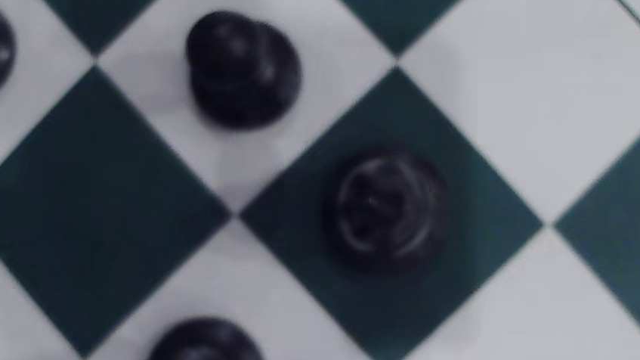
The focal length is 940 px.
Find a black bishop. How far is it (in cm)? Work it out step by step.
Pixel: (385, 210)
Opposite edges: (325, 212), (446, 212)
Apparent size = 446 - 325 = 121 px
Actual size: about 1.8 cm
Depth = focal length * actual size / apparent size = 940 * 1.8 / 121 = 14.0 cm
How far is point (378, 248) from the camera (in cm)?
13.9
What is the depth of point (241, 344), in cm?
14.8
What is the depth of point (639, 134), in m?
0.152
